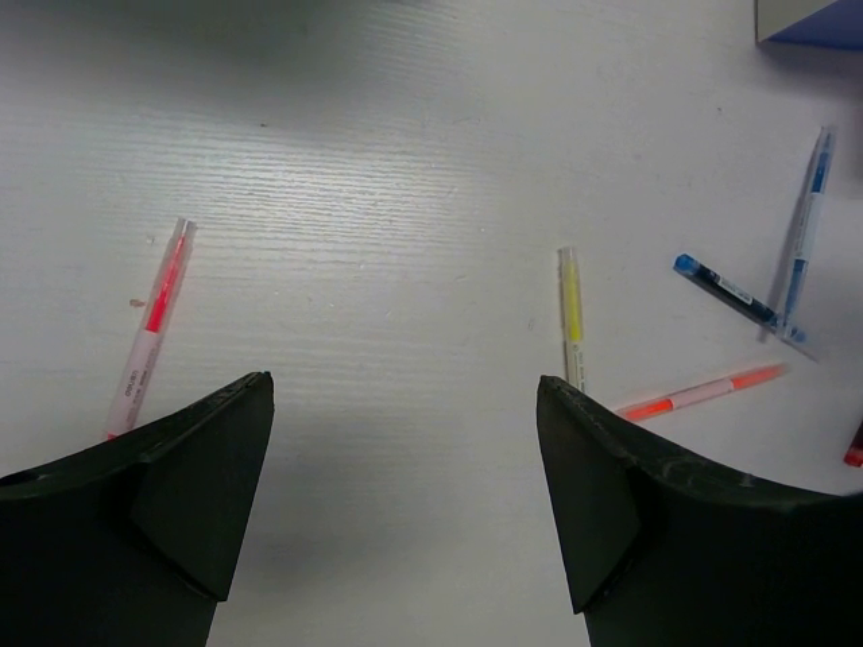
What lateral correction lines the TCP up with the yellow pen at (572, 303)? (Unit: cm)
9.0 centimetres right.
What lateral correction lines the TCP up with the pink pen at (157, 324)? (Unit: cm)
11.7 centimetres left.
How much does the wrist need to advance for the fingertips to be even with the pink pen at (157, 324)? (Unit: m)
0.072 metres.
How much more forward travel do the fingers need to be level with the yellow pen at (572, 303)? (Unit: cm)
12.0 centimetres.
